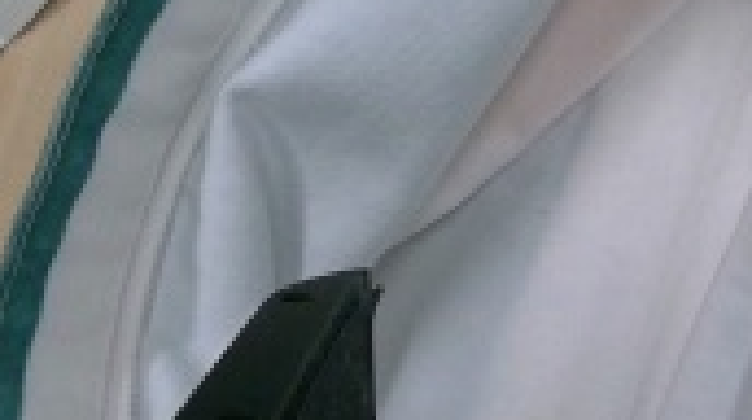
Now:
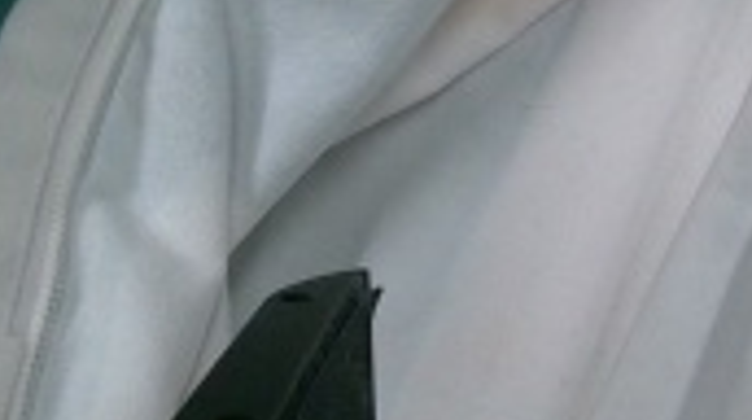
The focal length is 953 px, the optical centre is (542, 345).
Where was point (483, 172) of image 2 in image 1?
[508, 277]
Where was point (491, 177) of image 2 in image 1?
[516, 281]
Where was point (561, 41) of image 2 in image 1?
[573, 146]
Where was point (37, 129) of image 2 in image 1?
[103, 299]
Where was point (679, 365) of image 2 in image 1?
out of view
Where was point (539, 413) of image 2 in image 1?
out of view
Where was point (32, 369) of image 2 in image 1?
out of view
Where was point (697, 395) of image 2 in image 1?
out of view
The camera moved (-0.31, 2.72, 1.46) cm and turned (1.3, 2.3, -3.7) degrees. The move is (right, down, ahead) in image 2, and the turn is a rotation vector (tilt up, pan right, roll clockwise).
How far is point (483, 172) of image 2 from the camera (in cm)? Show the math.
Same point in image 1: (508, 277)
Lens distortion: small
With the camera's turn undone = (508, 277) rotated by (-1.3, -2.3, 3.7) degrees = (473, 295)
Parallax in y = 295 − 172 = 123 px
Pixels from centre = 295 − 345 = -50 px
Depth = (focal length × move down − pixels from centre × move ahead) ÷ parallax = (953 × 2.72 − (-50) × 1.46) ÷ 123 = (2592.16 − (-73)) ÷ 123 = 2665.16 ÷ 123 = 21.7 cm
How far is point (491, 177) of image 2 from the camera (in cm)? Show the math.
Same point in image 1: (516, 281)
Lens distortion: small
With the camera's turn undone = (516, 281) rotated by (-1.3, -2.3, 3.7) degrees = (481, 300)
Parallax in y = 300 − 177 = 123 px
Pixels from centre = 300 − 345 = -45 px
Depth = (focal length × move down − pixels from centre × move ahead) ÷ parallax = (953 × 2.72 − (-45) × 1.46) ÷ 123 = (2592.16 − (-65.7)) ÷ 123 = 2657.86 ÷ 123 = 21.6 cm
